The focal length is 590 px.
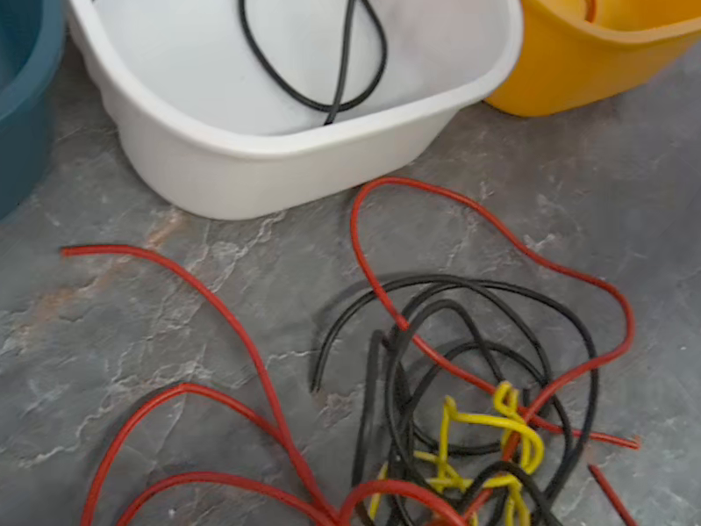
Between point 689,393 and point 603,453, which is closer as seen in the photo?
point 603,453

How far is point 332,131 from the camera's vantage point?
7.53 inches

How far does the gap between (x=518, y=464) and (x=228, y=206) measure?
0.458 ft

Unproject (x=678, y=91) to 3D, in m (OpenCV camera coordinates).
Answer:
(0.193, -0.092, 0.374)

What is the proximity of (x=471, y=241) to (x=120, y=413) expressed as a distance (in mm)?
167

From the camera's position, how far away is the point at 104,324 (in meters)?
0.21

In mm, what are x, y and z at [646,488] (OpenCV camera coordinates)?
(128, 92, 255)

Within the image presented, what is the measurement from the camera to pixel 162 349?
21.1cm

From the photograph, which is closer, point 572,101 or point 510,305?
point 510,305

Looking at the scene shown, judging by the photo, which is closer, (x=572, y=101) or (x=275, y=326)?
(x=275, y=326)

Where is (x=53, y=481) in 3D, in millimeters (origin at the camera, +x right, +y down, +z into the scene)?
(-97, 67, 182)

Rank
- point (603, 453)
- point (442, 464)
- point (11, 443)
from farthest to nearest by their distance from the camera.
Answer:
point (603, 453)
point (442, 464)
point (11, 443)

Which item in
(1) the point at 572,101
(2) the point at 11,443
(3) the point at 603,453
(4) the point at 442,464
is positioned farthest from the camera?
(1) the point at 572,101

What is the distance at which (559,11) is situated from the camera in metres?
0.25

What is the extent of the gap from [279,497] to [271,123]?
5.82 inches

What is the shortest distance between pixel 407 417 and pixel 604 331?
11.7cm

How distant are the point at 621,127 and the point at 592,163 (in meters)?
0.04

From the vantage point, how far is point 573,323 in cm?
27.7

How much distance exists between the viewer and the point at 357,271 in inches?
9.91

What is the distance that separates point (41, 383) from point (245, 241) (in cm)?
9.0

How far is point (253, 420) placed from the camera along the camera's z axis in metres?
0.21

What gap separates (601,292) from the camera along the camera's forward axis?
29.1 centimetres

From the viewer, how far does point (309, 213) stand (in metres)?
0.26
